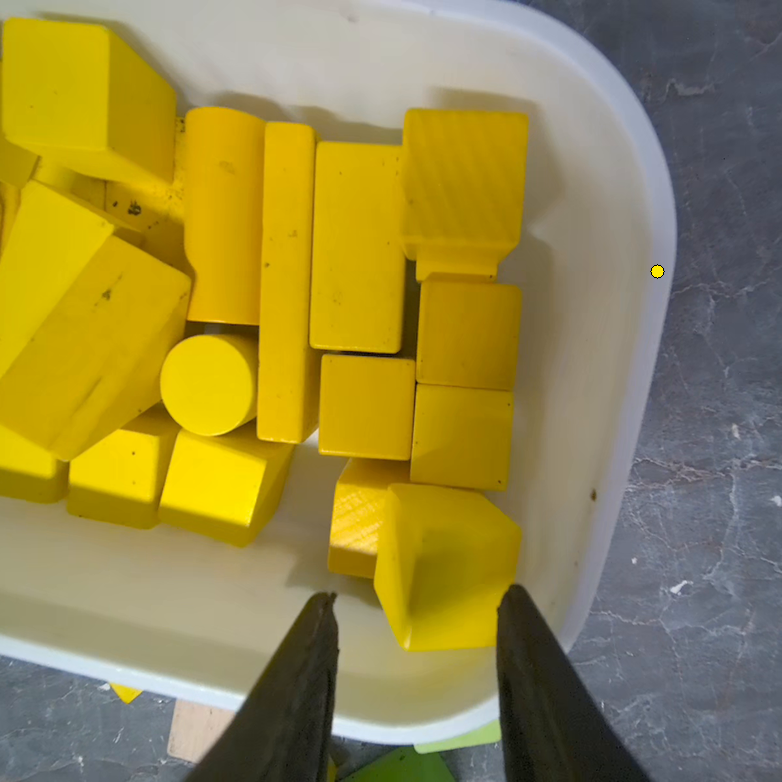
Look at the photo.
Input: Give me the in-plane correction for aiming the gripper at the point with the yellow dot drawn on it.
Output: 53 millimetres right / 64 millimetres up
